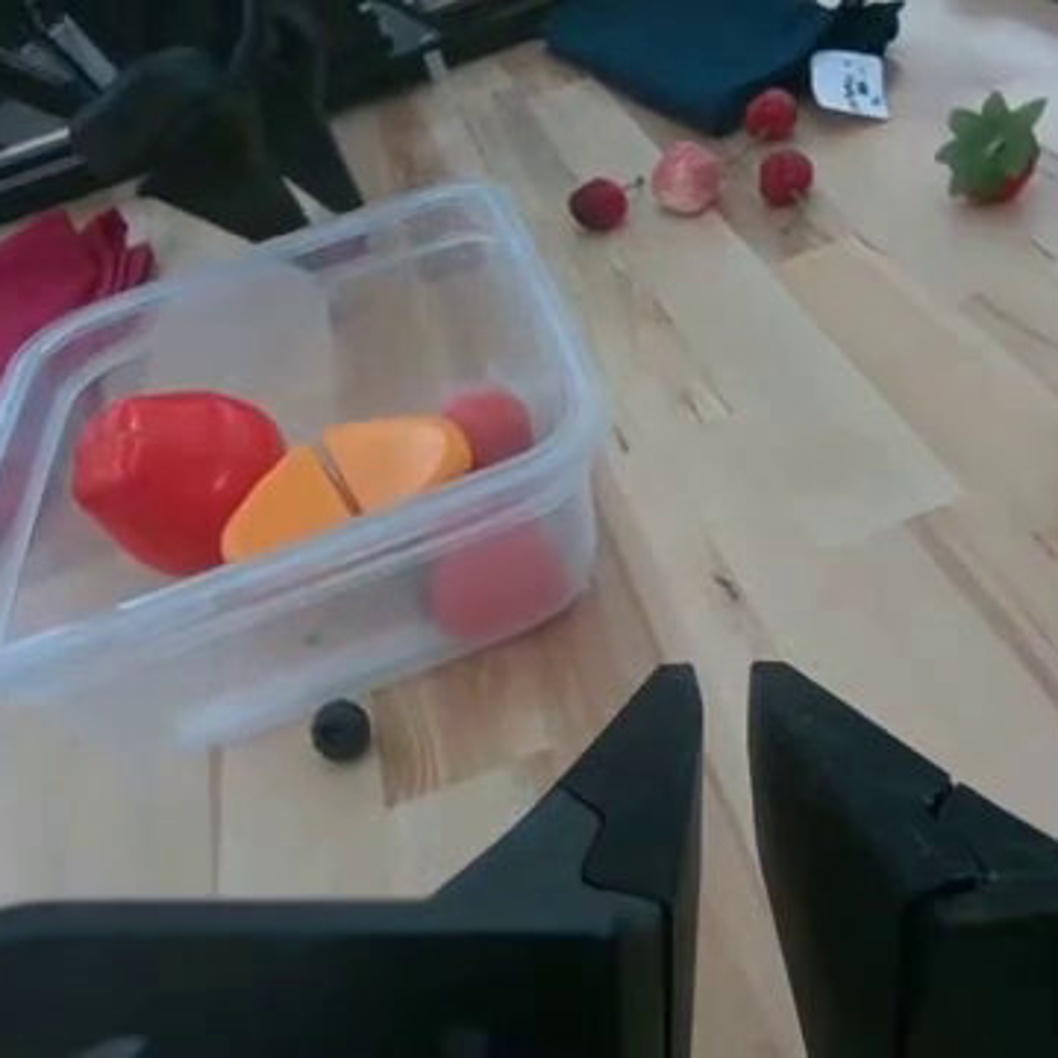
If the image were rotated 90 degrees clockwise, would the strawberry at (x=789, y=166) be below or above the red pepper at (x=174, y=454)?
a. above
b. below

b.

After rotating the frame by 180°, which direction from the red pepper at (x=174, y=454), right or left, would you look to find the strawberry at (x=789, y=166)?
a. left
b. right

a.

